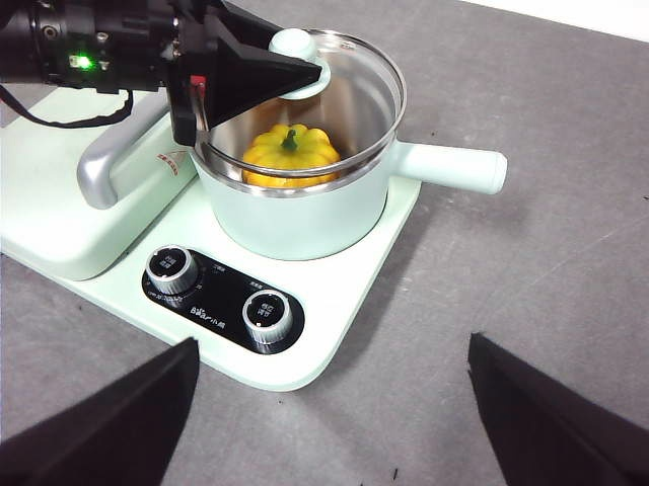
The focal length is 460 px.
**closer to camera: pixel (567, 31) or pixel (482, 285)?**
Pixel (482, 285).

**Where along the depth axis is pixel (272, 89), counting from the camera in cm?**
29.8 cm.

**For this photo, is pixel (280, 205) or pixel (153, 345) closer to the camera?**
Pixel (280, 205).

**how far pixel (272, 89) from pixel (280, 205)
Measure in cm.**
7.5 cm.

**Quick check: how far is pixel (85, 167) from pixel (567, 31) in cm?**
63.7 cm.

**How far from the camera would you say pixel (85, 167) is in cm?**
33.2 cm.

**Measure how far pixel (586, 275) and pixel (153, 345) are from each other. Measure in cm.**
38.4 cm.

